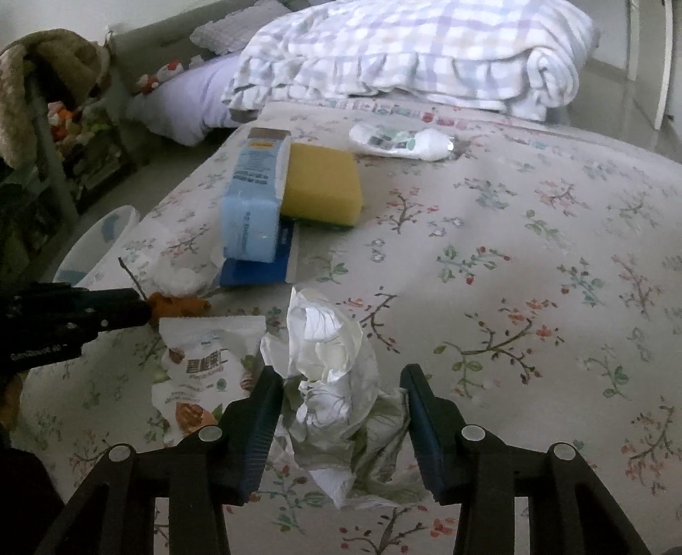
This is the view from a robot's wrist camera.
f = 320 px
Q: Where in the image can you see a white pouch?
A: <401, 139>
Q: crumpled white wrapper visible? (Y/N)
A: Y
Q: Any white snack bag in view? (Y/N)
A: Y
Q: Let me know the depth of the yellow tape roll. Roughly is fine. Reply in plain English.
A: I can't tell, because I don't see any yellow tape roll.
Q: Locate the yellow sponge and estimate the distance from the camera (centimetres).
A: <320, 184>, 23 cm
